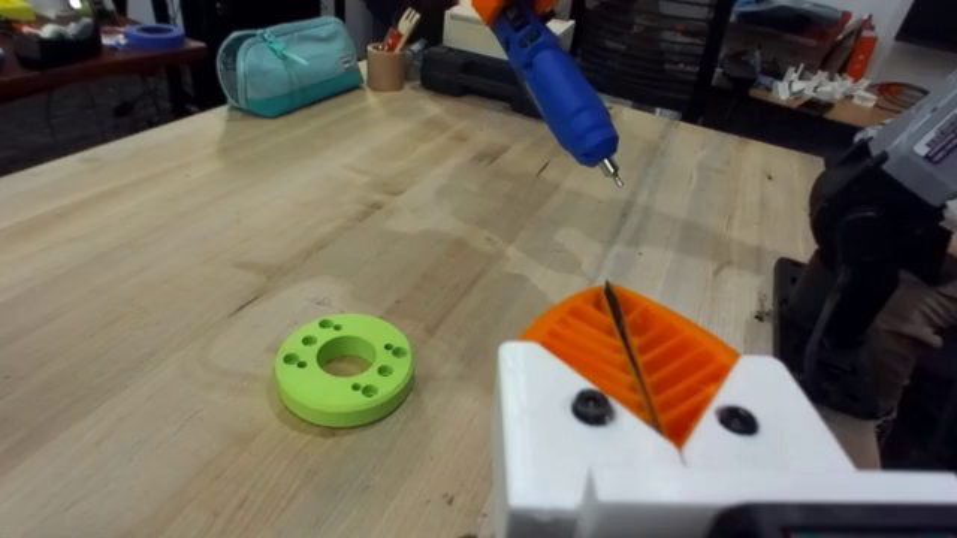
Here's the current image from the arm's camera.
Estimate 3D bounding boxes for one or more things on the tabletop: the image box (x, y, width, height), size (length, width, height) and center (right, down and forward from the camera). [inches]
1. green round disc: [275, 314, 139, 113]; [3.3, 3.3, 0.8]; [-3.5, 2.7, 14.1] in

